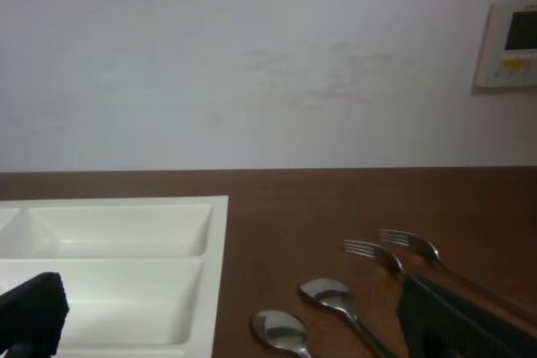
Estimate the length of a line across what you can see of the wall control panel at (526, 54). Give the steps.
True span ~ 12.3 cm
Edges: (526, 0), (526, 85)
Span in the image = 85 - 0 = 85 px
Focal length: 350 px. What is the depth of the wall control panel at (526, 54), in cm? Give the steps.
Distance from the camera = focal length * true span / span in the image = 350 * 12.3 / 85 = 50.6 cm
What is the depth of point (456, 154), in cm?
59.7
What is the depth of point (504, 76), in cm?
53.6
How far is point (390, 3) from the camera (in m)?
0.519
